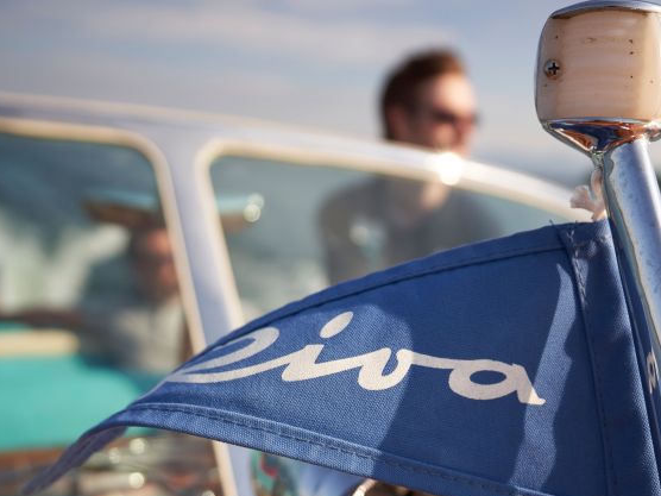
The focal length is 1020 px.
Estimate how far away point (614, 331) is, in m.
0.468
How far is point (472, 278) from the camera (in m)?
0.478
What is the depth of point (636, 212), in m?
0.435
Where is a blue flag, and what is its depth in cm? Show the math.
Position in the image: (446, 388)
Edges: (71, 446), (641, 393)
Size in pixels = √((641 - 71)² + (446 - 393)²) = 572 px
Actual size ≈ 26.2 cm
Distance from the camera = focal length × actual size / size in pixels = 1020 × 26.2 / 572 = 46.7 cm
